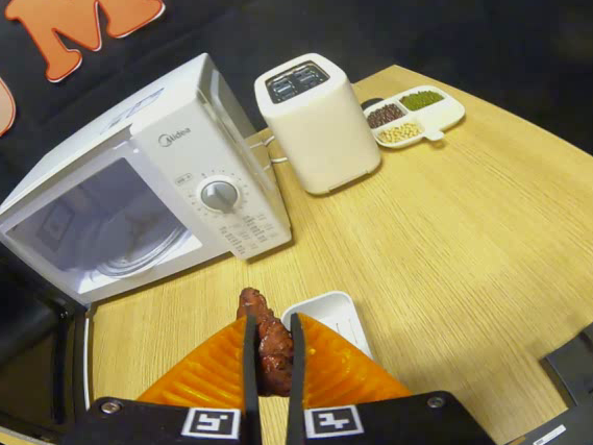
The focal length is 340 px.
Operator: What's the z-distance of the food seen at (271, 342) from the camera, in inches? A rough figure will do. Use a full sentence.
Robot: From the lens, the food seen at (271, 342) is about 5 inches away.
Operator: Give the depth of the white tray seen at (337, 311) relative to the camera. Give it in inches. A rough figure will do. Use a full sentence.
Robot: The z-distance from the camera to the white tray seen at (337, 311) is 13 inches.
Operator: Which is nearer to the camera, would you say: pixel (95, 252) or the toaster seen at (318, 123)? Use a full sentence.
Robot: Looking at pixel (95, 252) and the toaster seen at (318, 123), what sits nearer the lens is the toaster seen at (318, 123).
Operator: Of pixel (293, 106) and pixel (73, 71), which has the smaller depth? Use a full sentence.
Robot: Of pixel (293, 106) and pixel (73, 71), the camera is closer to pixel (293, 106).
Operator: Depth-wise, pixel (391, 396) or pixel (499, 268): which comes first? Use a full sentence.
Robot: In this photo, of pixel (391, 396) and pixel (499, 268), the one closer to the camera is pixel (391, 396).
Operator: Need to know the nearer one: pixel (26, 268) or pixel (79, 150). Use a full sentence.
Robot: Of pixel (26, 268) and pixel (79, 150), nearest the camera position is pixel (79, 150).
